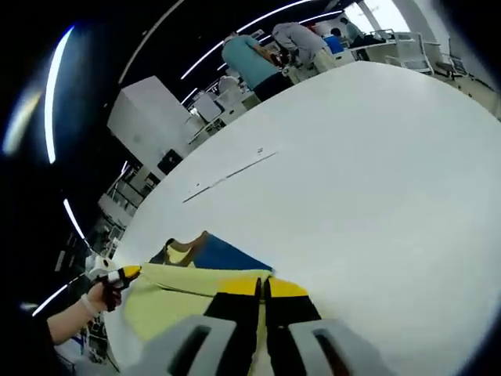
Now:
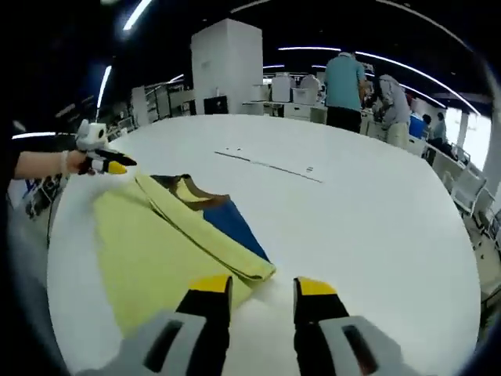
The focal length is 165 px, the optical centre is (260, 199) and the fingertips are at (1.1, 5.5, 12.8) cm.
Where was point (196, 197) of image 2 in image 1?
[184, 253]
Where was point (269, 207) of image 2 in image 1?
[243, 214]
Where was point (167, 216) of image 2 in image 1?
[171, 287]
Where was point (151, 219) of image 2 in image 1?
[163, 297]
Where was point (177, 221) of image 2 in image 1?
[179, 285]
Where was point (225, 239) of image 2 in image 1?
[219, 273]
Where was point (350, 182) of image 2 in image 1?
[302, 130]
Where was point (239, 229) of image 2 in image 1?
[227, 255]
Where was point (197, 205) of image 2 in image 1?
[187, 259]
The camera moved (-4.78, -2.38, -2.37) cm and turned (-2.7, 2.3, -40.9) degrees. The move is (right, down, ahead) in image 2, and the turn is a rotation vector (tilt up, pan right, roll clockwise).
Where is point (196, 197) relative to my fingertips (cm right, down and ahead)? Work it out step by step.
In image 1: (184, 253)
Lens distortion: too large to triangulate
Estimated depth ≈ 24.6 cm
Right of the camera ≈ -10.0 cm
Down from the camera ≈ -0.3 cm
Offset = (right, down, depth) - fingertips = (-10.0, -0.3, 24.6) - (1.1, 5.5, 12.8) = (-11.1, -5.8, 11.8) cm
Between the fingers? no
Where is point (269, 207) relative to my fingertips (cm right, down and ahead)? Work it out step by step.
In image 1: (243, 214)
Lens distortion: small
Corrected for the turn = (243, 214) rotated by (2.7, -2.3, 40.9) degrees = (234, 190)
Disparity in x = 234 - 269 = -35 px
Pixels from centre = 234 - 260 = -26 px
Depth = (focal length × move right - pixels from centre × move ahead) / disparity = (165 × (-4.78) - (-26) × (-2.37)) / (-35) = (-788.7 - 61.62) / (-35) = -850.32 / (-35) = 24.3 cm
Right of the camera = (x - centre x) × depth / focal length = (269 - 260) × 24.3 / 165 = 1.3 cm
Down from the camera = (y - centre y) × depth / focal length = (207 - 199) × 24.3 / 165 = 1.2 cm
Offset = (right, down, depth) - fingertips = (1.3, 1.2, 24.3) - (1.1, 5.5, 12.8) = (0.2, -4.3, 11.5) cm
Between the fingers? no
